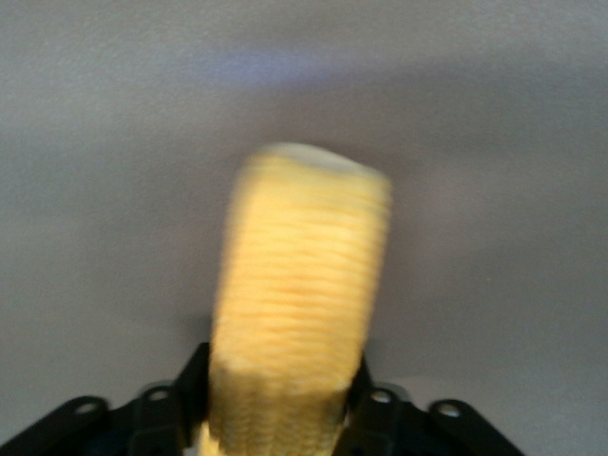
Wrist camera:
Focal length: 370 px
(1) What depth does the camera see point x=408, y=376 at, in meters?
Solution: About 0.158 meters from the camera.
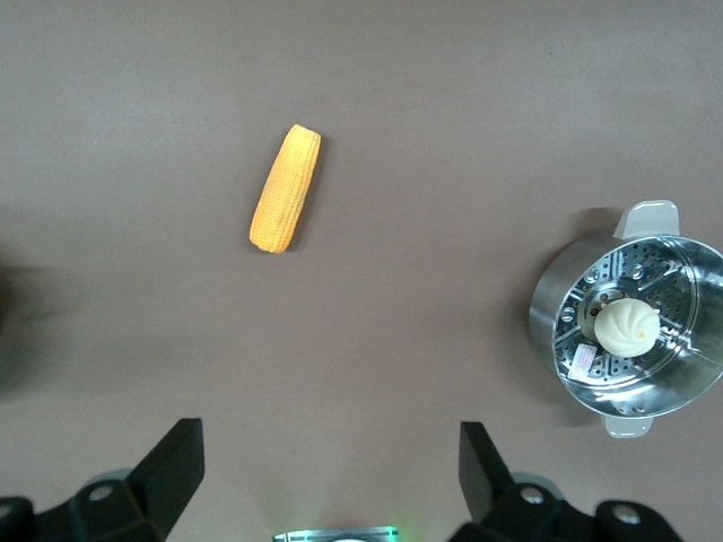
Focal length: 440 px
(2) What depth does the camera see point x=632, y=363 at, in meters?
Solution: About 0.616 meters from the camera.
